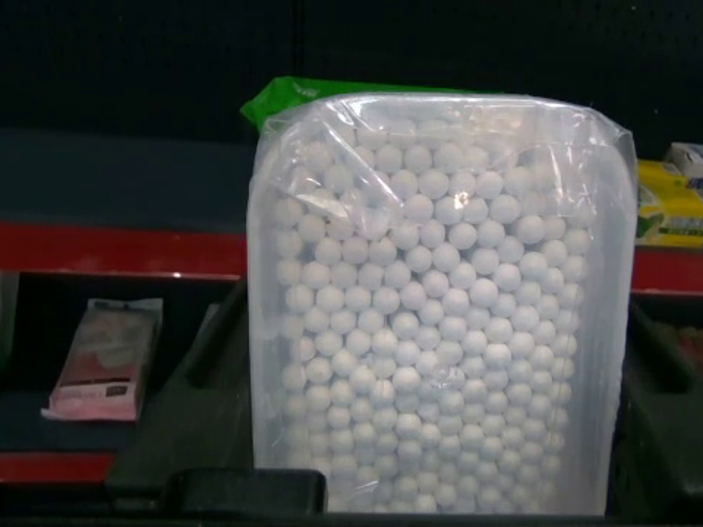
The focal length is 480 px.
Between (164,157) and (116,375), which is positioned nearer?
(164,157)

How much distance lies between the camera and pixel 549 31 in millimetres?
591

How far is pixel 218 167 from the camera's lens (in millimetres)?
474

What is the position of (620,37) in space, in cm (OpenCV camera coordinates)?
(34.8, -29.4, 59.6)

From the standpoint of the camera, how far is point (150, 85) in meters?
0.617

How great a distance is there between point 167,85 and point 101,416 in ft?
1.541

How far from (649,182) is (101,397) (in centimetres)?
74.3

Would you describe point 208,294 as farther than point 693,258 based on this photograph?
Yes

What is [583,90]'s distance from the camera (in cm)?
63.6

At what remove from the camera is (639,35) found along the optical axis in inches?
23.39

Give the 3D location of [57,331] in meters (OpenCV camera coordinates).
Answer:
(-0.476, 0.111, 0.800)

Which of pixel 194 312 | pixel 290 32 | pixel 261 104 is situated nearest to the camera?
pixel 261 104

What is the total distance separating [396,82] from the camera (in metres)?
0.613

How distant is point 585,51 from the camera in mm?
606

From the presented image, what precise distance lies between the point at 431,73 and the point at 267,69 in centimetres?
21.1

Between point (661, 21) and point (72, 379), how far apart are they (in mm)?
945

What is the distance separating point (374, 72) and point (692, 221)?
404mm

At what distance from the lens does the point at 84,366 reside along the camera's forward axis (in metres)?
0.737

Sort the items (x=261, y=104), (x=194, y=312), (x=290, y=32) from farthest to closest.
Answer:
(x=194, y=312)
(x=290, y=32)
(x=261, y=104)

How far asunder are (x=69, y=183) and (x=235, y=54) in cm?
27.4

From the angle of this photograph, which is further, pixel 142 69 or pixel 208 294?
pixel 208 294

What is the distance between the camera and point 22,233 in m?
0.395

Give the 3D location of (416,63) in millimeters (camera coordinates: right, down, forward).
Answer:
(84, -258, 612)
